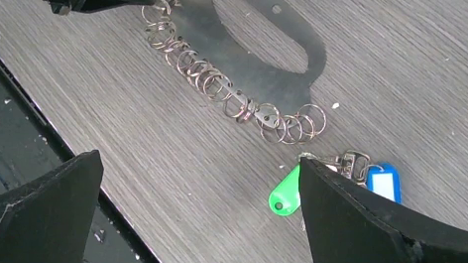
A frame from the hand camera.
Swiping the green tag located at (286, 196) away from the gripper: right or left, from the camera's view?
Right

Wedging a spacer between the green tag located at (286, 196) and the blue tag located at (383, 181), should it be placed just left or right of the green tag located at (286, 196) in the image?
Right

